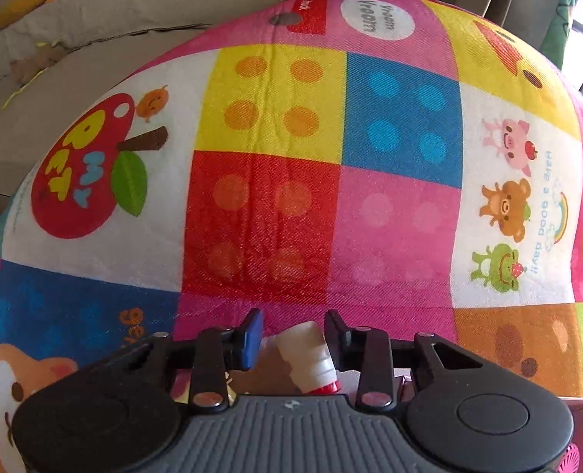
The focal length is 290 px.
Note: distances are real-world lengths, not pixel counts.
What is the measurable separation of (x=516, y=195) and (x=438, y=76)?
12.5cm

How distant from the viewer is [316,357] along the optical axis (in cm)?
12.4

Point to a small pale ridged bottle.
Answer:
(308,352)

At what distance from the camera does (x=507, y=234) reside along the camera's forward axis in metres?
0.200

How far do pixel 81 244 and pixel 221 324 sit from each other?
123 millimetres

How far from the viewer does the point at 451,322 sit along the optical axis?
0.184m

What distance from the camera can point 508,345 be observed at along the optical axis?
0.564ft

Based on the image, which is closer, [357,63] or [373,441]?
[373,441]

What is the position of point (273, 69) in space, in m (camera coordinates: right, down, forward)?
(-0.013, -0.121, 0.183)

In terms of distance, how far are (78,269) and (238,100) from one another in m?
0.172

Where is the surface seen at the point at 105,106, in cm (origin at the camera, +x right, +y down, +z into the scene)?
(-15.5, -11.1, 18.5)

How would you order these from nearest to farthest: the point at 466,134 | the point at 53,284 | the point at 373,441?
1. the point at 373,441
2. the point at 53,284
3. the point at 466,134

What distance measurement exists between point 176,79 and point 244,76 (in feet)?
0.177

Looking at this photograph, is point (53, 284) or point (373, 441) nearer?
point (373, 441)

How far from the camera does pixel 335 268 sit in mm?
189

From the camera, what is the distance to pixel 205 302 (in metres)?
0.175

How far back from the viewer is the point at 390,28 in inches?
7.55

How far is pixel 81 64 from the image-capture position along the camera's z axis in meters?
0.571
